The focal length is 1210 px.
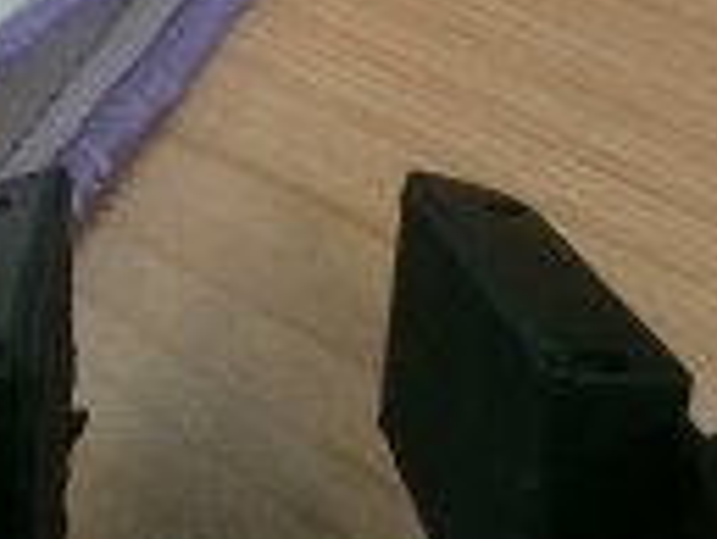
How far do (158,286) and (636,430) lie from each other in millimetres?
67

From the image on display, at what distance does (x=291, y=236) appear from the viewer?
13.6cm

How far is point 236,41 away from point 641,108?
0.161 feet

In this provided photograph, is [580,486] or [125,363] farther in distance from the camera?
[125,363]

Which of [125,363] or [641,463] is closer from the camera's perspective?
[641,463]

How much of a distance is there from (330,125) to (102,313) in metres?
0.036

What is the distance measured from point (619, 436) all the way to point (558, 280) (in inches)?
0.48

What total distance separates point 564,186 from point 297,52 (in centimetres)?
3.5

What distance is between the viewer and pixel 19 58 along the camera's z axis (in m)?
0.127

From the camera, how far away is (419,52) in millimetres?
152

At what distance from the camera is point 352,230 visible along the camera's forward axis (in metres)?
0.138

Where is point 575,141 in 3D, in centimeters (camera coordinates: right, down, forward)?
(2.5, -1.5, 14.9)

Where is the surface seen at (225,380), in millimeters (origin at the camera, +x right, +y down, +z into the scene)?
(-14, 12, 126)

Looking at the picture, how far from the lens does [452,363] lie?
0.282ft

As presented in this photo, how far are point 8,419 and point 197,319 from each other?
60 mm

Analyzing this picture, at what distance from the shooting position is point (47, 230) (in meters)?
0.086

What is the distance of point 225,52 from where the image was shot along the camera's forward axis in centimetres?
14.7

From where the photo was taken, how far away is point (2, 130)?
0.431ft

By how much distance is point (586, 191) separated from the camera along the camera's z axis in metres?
0.146

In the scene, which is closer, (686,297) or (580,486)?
(580,486)

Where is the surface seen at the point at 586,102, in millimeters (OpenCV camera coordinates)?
(26, -20, 152)
